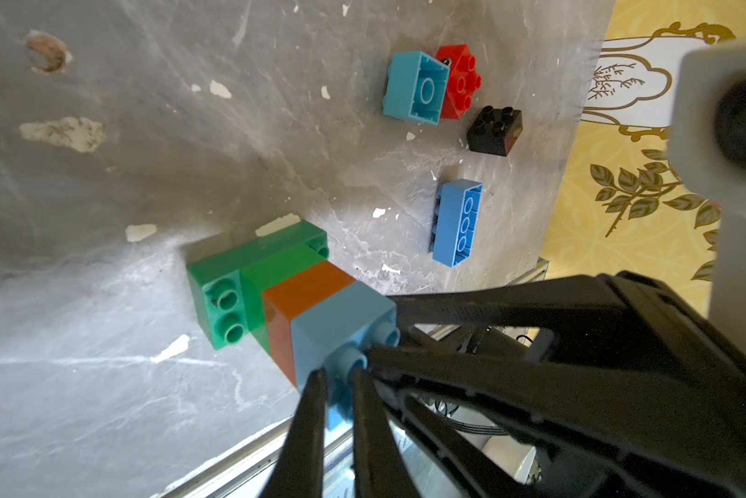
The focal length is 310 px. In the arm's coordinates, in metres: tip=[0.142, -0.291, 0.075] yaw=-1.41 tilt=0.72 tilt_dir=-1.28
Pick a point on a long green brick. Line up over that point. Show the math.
Long green brick: pixel (224, 306)
Spot straight below the gripper: (293, 345)
Gap right in the picture: about -0.011 m
Gap up in the picture: about 0.001 m
Picture right, in the arm's axes = (cos(yaw), sin(yaw)) = (cos(-1.41), sin(-1.41)) = (0.160, -0.987)
Picture up, in the arm's axes = (-sin(yaw), cos(yaw)) = (0.987, 0.160)
Move = gap right * picture right + gap up * picture up = -0.011 * (0.160, -0.987) + 0.001 * (0.987, 0.160) = (-0.001, 0.011) m
Goal = tip + move = (0.142, -0.291) + (-0.001, 0.011) = (0.141, -0.280) m
Length of the move = sqrt((-0.001)^2 + 0.011^2) = 0.011 m
Lined up before the move (within 0.02 m)? 0.011 < 0.02, so yes
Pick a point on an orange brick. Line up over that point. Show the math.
Orange brick: pixel (308, 288)
Spot straight below the gripper: (293, 345)
Gap right in the picture: about 0.014 m
Gap up in the picture: about 0.011 m
Picture right, in the arm's axes = (cos(yaw), sin(yaw)) = (cos(-1.41), sin(-1.41)) = (0.160, -0.987)
Picture up, in the arm's axes = (-sin(yaw), cos(yaw)) = (0.987, 0.160)
Move = gap right * picture right + gap up * picture up = 0.014 * (0.160, -0.987) + 0.011 * (0.987, 0.160) = (0.013, -0.012) m
Goal = tip + move = (0.142, -0.291) + (0.013, -0.012) = (0.155, -0.303) m
Length of the move = sqrt(0.013^2 + (-0.012)^2) = 0.018 m
Lined up before the move (within 0.02 m)? 0.018 < 0.02, so yes
